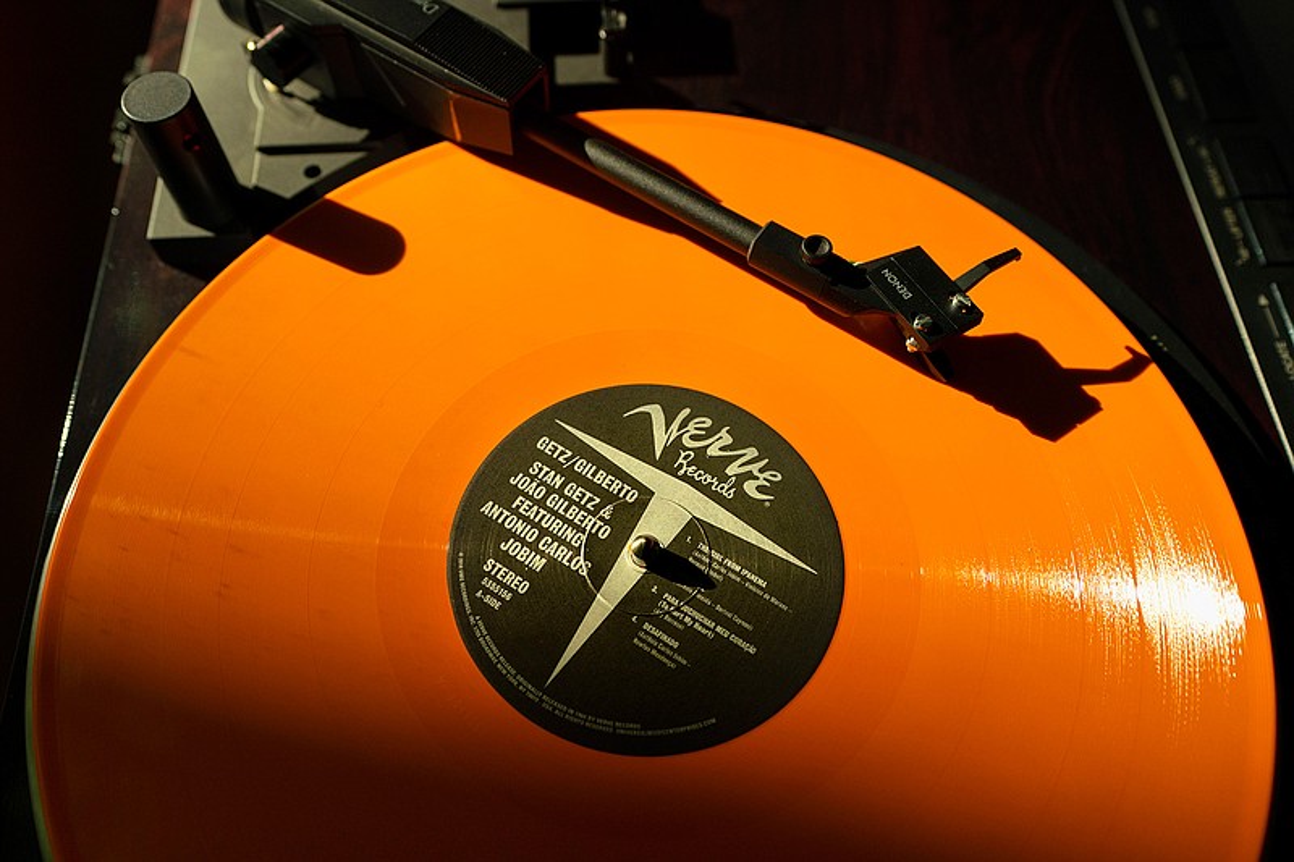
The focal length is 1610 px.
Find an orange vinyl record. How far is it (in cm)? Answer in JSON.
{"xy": [641, 549], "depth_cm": 40.7}
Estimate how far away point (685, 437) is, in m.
0.425
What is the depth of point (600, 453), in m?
0.424
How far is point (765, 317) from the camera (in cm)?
43.7
